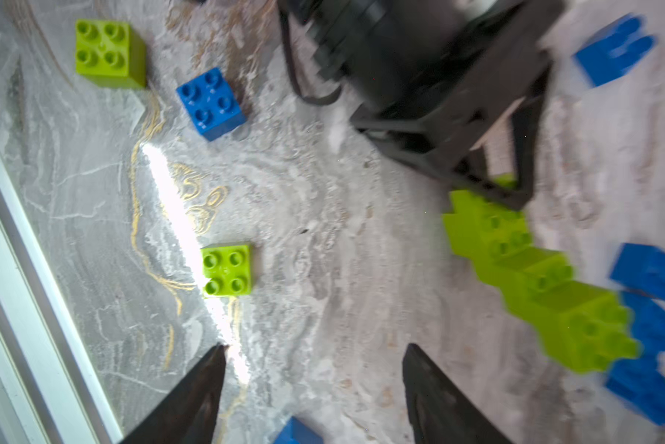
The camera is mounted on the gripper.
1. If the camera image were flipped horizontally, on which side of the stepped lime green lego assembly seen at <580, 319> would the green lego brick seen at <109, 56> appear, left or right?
Right
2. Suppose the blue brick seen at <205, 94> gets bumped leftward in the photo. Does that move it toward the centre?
No
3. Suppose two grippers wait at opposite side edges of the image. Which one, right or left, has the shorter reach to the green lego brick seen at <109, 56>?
Left
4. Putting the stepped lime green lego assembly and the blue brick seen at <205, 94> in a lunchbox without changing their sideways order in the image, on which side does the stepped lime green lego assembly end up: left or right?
Right
